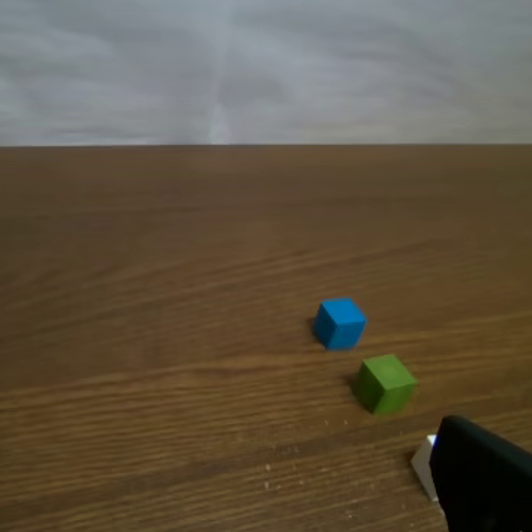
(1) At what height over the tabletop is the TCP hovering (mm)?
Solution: 167 mm
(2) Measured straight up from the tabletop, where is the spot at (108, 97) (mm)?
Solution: 61 mm
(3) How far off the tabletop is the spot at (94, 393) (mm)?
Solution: 0 mm
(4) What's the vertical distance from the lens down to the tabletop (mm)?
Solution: 252 mm
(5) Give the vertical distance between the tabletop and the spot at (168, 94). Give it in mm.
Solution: 68 mm
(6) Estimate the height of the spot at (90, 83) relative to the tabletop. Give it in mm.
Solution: 79 mm
